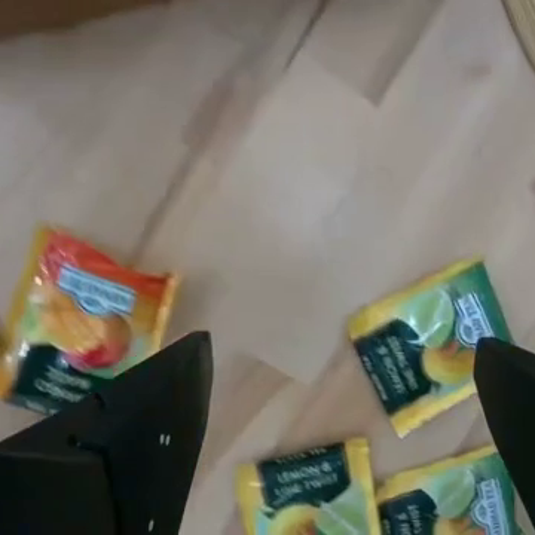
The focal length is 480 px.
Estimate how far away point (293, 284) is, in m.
0.224
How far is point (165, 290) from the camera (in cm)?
20.3
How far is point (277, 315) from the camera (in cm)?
22.4
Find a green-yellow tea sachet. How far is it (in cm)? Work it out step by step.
Position in the image: (416, 332)
Opposite edges: (371, 378), (502, 314)
Size in pixels = √((502 - 371)² + (378 - 314)²) = 146 px
Physical size ≈ 7.3 cm
Distance from the camera = focal length · physical size / size in pixels = 480 · 7.3 / 146 = 24.0 cm
